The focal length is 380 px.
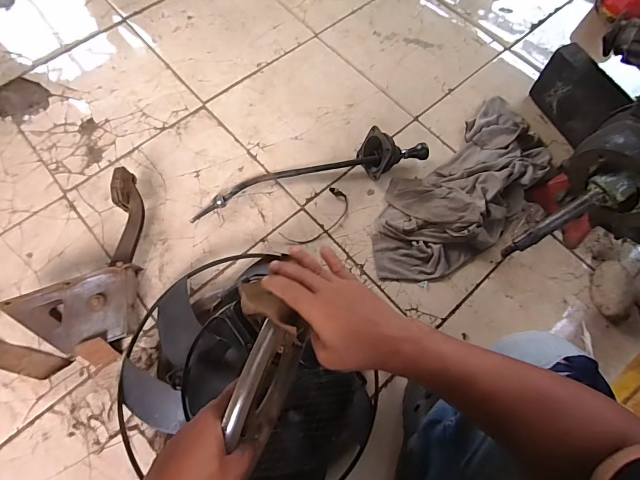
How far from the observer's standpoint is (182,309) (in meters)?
0.733

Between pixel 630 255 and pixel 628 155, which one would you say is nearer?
pixel 628 155

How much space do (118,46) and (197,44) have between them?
0.215 meters

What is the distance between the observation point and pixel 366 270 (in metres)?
0.860

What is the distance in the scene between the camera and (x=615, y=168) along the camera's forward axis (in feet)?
1.913

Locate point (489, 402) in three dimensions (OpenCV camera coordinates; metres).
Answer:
(0.143, 0.136, 0.329)

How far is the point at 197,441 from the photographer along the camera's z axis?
33.2 cm

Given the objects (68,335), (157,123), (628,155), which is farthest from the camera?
(157,123)

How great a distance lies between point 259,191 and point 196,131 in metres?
0.243

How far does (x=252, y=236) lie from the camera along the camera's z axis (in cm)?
88.0

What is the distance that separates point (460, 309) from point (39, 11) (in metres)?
1.381

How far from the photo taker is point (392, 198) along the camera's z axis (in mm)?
919

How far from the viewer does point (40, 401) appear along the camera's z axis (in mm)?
737

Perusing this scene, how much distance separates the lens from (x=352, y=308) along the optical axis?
374 millimetres

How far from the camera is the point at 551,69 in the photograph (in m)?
0.942

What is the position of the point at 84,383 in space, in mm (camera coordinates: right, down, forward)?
(-455, 276, 753)

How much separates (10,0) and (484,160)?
139.3 cm

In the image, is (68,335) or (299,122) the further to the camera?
(299,122)

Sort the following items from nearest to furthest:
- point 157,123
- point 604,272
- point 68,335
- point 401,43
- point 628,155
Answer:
point 628,155
point 68,335
point 604,272
point 157,123
point 401,43

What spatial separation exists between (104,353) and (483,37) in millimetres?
1294

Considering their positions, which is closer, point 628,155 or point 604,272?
point 628,155

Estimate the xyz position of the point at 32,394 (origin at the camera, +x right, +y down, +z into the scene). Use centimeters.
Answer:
(-54.8, 29.3, 74.2)

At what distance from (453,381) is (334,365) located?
10.7 cm
